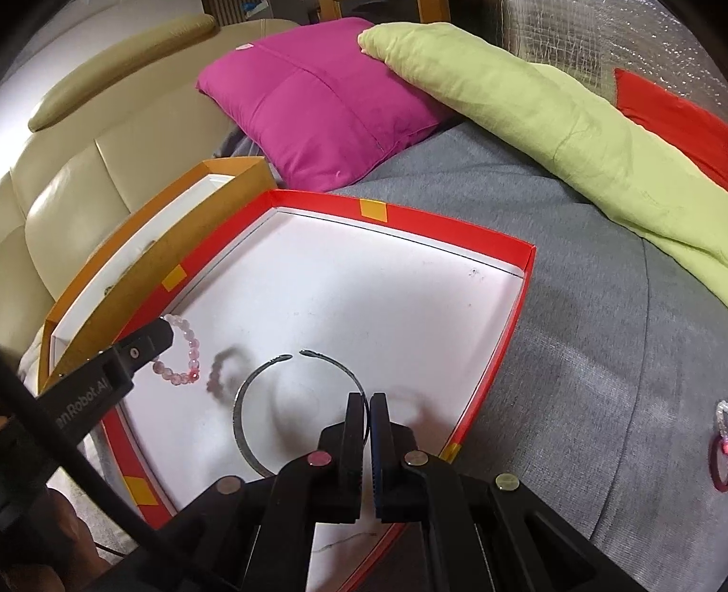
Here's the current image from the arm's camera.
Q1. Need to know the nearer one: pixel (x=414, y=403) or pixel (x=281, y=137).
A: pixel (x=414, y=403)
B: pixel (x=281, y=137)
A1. A: pixel (x=414, y=403)

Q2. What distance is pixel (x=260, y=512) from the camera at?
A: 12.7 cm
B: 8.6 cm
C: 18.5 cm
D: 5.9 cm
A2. D: 5.9 cm

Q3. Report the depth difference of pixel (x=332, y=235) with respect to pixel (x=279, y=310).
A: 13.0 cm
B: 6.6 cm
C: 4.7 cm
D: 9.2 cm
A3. C: 4.7 cm

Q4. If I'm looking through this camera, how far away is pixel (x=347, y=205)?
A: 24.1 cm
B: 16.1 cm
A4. A: 24.1 cm

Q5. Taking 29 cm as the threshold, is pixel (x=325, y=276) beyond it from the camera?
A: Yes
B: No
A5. B: No

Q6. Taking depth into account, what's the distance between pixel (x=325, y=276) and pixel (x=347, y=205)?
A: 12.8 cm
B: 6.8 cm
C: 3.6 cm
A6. B: 6.8 cm

